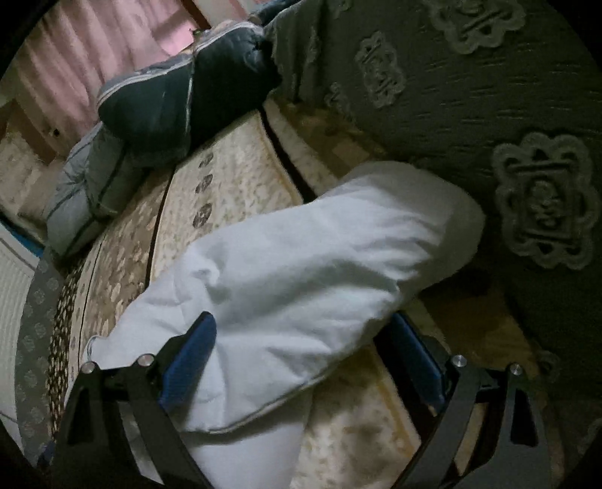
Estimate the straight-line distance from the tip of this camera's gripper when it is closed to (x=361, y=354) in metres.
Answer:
0.064

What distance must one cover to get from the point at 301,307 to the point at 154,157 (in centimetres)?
68.1

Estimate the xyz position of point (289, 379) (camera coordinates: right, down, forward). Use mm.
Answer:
(-6, 58, 89)

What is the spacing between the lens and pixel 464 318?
0.400 ft

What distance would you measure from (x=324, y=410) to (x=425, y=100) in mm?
245

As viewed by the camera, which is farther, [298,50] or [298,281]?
[298,50]

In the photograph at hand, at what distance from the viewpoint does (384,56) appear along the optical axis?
0.144 m

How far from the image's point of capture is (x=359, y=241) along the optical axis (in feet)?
0.346

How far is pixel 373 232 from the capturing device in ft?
0.352

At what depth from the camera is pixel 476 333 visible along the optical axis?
0.367 ft

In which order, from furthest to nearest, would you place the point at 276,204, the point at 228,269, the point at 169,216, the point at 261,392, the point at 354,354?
the point at 169,216 > the point at 276,204 > the point at 354,354 > the point at 228,269 > the point at 261,392

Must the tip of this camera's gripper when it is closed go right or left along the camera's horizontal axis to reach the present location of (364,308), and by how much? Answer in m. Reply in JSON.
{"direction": "right", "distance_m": 0.027}

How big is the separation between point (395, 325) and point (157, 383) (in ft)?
0.361

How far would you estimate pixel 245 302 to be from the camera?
0.351 ft

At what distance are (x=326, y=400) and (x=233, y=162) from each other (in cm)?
40.3

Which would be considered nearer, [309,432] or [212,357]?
[212,357]

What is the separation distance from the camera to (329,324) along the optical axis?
9.7cm

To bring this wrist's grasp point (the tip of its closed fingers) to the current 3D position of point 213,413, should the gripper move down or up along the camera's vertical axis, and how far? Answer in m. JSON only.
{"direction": "down", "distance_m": 0.041}

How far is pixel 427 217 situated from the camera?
10.6 centimetres

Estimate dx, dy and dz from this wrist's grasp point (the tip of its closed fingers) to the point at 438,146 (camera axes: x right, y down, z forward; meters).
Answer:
(0.102, -0.113, 0.012)

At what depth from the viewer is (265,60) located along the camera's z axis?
1.479 ft

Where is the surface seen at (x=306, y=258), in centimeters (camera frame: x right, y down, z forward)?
(0.2, 0.5, 10.5)

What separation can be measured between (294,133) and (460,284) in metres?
0.312

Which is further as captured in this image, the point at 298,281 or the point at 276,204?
the point at 276,204

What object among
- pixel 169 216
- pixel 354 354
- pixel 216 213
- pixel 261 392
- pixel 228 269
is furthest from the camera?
pixel 169 216

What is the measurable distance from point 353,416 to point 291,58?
1.769ft

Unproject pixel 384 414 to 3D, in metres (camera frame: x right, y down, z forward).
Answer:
(0.057, 0.116, 0.122)
